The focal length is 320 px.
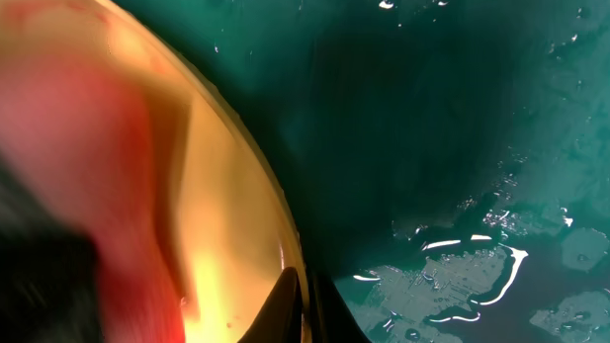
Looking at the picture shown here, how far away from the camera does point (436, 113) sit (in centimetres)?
7.6

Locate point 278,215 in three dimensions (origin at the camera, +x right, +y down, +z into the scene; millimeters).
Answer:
(-8, 13, 97)

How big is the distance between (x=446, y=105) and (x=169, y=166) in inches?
3.17

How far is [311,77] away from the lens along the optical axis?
8.0 centimetres

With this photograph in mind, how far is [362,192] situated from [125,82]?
0.076 meters

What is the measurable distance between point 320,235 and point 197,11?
0.069 metres

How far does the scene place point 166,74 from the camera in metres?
0.091

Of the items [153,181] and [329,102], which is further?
[153,181]

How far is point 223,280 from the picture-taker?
10.8cm

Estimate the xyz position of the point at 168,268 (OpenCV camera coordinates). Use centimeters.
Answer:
(-4.7, 3.3, 11.1)

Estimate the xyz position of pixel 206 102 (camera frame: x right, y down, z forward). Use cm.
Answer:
(-2.8, -2.0, 9.2)

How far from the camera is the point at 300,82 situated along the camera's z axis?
0.264 feet

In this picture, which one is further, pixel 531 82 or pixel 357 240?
pixel 357 240

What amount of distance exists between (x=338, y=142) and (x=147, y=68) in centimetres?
5.9

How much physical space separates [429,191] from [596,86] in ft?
0.134

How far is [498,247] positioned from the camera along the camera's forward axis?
0.084 metres

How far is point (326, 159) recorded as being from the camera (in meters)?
0.086

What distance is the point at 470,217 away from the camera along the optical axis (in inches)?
3.28

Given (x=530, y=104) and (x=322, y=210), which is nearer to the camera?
(x=530, y=104)

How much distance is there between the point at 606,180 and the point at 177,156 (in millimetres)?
112

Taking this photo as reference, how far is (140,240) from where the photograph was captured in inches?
4.22
